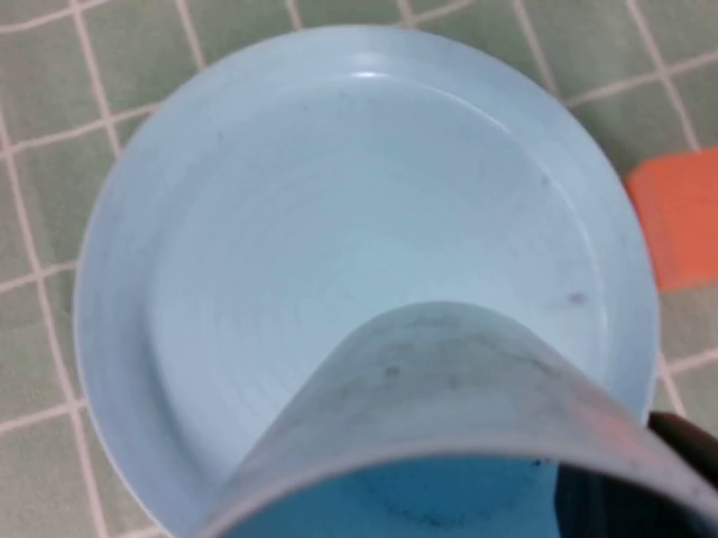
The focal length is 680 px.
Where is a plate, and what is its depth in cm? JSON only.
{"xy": [337, 201], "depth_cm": 25.3}
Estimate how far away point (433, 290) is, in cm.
24.7
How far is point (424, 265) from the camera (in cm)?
24.9
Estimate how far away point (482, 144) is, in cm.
25.3
